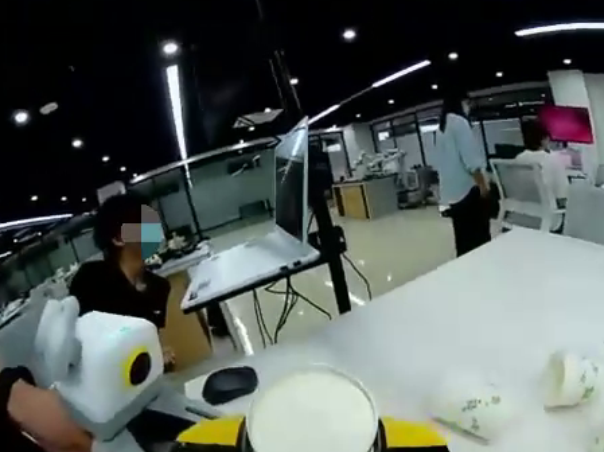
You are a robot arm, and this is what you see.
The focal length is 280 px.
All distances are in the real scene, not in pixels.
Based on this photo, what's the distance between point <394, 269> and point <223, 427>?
2.59 meters

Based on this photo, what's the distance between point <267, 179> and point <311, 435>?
6.12 meters

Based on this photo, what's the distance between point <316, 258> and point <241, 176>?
5.65 meters

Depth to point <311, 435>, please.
0.08 meters

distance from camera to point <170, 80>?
2.57 meters

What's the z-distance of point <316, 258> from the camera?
0.51 meters

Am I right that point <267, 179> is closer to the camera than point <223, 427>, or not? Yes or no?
No

